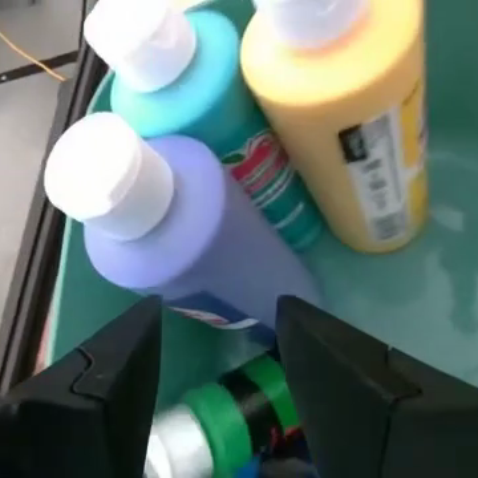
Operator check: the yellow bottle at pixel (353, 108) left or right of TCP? Right
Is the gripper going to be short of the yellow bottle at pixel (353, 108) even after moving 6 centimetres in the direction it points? No
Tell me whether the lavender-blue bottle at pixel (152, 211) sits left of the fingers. Yes
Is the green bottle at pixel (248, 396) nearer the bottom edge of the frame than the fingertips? Yes
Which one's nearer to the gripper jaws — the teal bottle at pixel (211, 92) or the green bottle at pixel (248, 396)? The teal bottle
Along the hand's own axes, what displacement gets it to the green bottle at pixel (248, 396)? 1.9 centimetres to the right, 7.2 centimetres down, 5.7 centimetres forward
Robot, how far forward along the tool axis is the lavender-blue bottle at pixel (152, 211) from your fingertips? 0.9 centimetres
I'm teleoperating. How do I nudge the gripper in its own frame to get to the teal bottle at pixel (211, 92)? 0.2 centimetres to the left, 5.4 centimetres up, 4.1 centimetres forward
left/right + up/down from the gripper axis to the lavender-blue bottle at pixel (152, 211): 1.8 centimetres to the left, 2.5 centimetres up
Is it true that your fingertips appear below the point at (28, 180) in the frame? Yes
